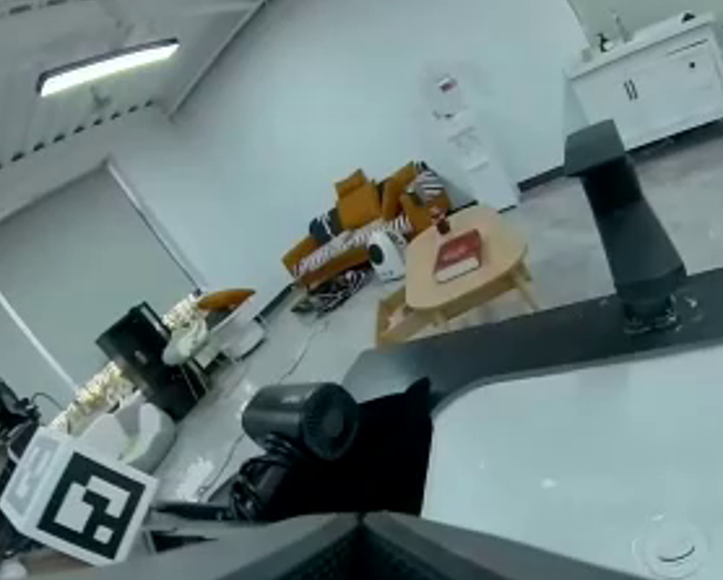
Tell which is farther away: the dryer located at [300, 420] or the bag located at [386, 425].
Of the dryer located at [300, 420] and the bag located at [386, 425], the one farther from the camera is the bag.
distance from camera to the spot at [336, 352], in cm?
The distance from the camera to the spot at [336, 352] is 270.4 cm.
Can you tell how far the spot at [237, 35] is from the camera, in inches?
The spot at [237, 35] appears at a camera distance of 140.6 in.
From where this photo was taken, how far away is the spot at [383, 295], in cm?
Measured from the camera, the spot at [383, 295] is 308.8 cm away.
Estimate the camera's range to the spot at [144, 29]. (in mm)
Measured from the camera, the spot at [144, 29] is 2795 mm away.
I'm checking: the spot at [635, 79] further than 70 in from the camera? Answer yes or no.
yes
